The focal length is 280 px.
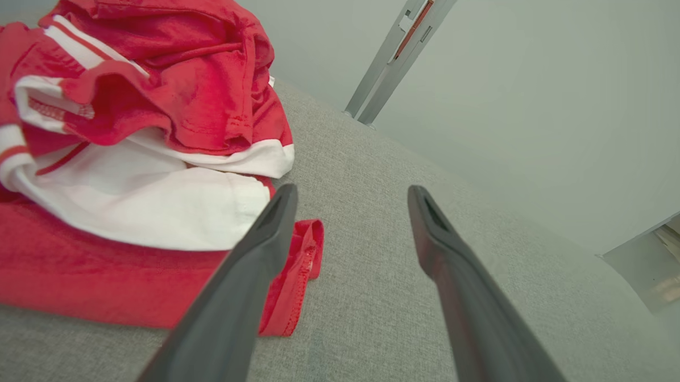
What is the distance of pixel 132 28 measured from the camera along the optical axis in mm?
184

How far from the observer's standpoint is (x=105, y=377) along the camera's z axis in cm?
12.5

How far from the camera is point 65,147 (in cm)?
13.8

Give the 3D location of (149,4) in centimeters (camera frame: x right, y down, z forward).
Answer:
(-12.9, -12.7, 17.9)

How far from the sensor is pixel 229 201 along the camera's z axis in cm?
16.1

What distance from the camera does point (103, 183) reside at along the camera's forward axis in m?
0.145

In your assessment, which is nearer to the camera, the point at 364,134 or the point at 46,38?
the point at 46,38

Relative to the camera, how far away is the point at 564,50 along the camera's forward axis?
1.819 feet

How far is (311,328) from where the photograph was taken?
17.9 cm

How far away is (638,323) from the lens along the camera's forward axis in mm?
415

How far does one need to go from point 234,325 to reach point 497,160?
83.4 centimetres

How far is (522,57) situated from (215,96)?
25.59 inches

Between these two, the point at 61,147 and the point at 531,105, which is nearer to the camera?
the point at 61,147

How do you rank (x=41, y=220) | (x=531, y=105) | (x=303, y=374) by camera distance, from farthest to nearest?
1. (x=531, y=105)
2. (x=303, y=374)
3. (x=41, y=220)

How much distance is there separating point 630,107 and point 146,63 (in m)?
0.934

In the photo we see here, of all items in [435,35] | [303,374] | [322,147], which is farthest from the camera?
[435,35]

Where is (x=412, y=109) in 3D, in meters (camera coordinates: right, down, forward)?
(0.182, -0.205, 0.684)

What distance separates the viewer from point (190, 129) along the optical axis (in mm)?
183

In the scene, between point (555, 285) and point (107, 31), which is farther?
point (555, 285)

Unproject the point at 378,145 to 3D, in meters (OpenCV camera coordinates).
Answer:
(0.053, -0.063, 0.379)

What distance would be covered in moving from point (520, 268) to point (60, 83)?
16.81 inches

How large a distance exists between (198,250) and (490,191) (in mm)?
859

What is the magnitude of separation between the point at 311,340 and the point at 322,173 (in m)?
0.149
